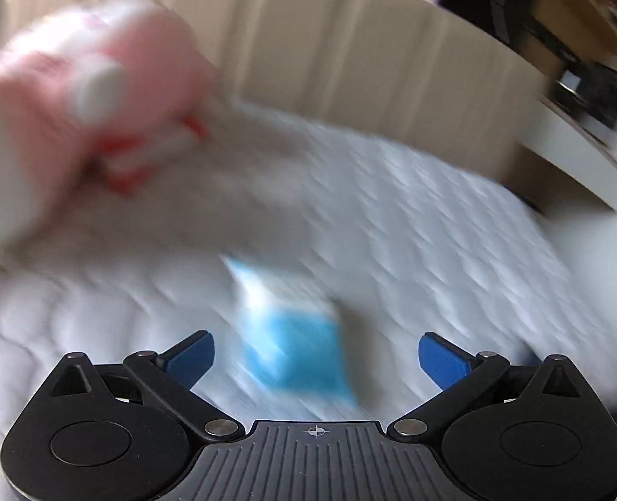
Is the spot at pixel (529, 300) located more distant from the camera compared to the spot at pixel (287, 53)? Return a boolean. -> False
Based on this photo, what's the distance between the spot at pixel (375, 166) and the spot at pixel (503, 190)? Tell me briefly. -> Best guess: 15.2 in.
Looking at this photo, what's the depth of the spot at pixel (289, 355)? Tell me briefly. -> Approximately 7.5 in.
